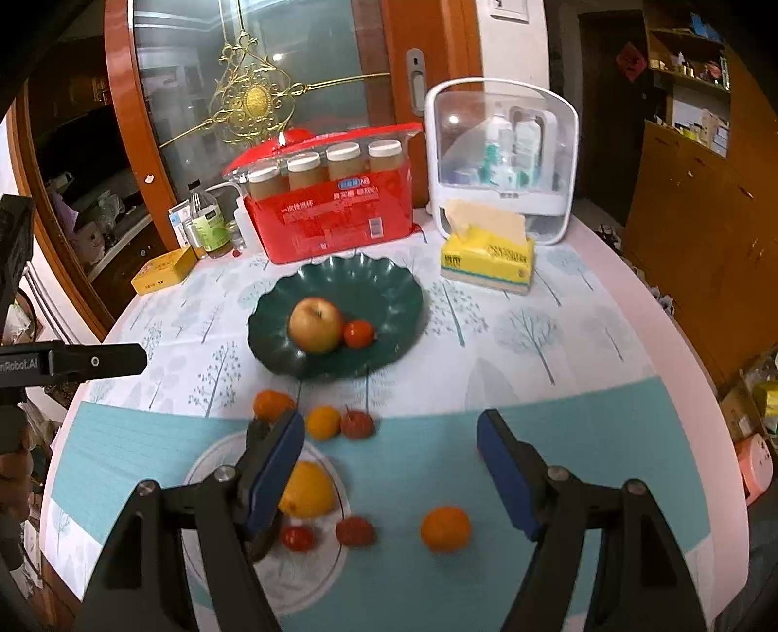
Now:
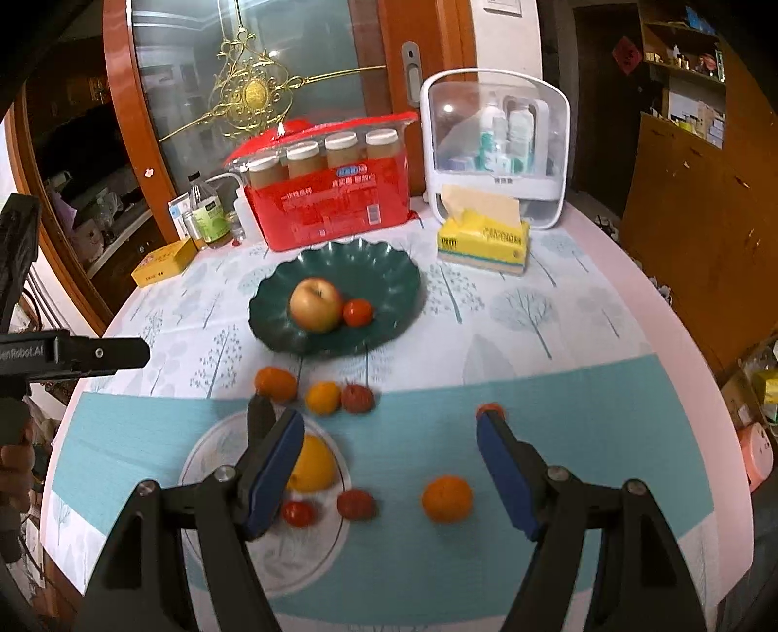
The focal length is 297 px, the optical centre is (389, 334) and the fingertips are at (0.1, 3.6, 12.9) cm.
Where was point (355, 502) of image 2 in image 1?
[354, 530]
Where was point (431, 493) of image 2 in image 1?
[430, 523]
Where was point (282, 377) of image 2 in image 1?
[281, 400]
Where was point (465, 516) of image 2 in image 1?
[464, 545]
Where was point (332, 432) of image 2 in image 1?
[331, 458]
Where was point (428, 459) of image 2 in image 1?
[428, 487]
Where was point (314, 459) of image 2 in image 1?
[313, 485]
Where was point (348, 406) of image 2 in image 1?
[348, 433]
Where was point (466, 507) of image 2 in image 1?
[465, 537]
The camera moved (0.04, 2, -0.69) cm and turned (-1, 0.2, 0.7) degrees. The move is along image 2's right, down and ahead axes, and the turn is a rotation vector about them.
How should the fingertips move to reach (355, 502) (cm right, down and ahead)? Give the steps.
Same point in image 1: (354, 530)
Lens distortion: too large to triangulate
Depth by eye ≈ 20.8 cm
Right of the camera ≈ -2.7 cm
Down from the camera ≈ 13.4 cm
From the fingertips = (right, down, depth) - fingertips = (-2.7, 13.4, 20.8) - (0.1, 3.6, 12.9) = (-2.8, 9.8, 7.9) cm
Between the fingers? no
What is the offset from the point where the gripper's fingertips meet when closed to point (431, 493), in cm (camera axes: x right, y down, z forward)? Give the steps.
Same point in image 1: (430, 523)
Lens distortion: too large to triangulate
Depth by eye ≈ 20.3 cm
Right of the camera ≈ 3.2 cm
Down from the camera ≈ 12.2 cm
From the fingertips = (right, down, depth) - fingertips = (3.2, 12.2, 20.3) - (0.1, 3.6, 12.9) = (3.1, 8.6, 7.4) cm
Between the fingers? no
